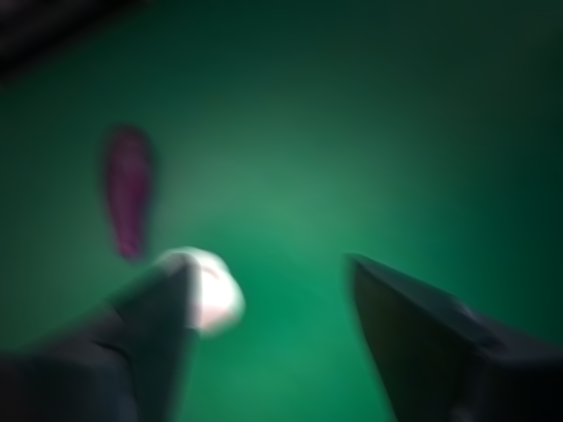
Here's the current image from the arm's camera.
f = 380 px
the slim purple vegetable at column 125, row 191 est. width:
0.02m.
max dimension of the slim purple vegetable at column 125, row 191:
0.06m.
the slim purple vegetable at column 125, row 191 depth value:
0.17m.
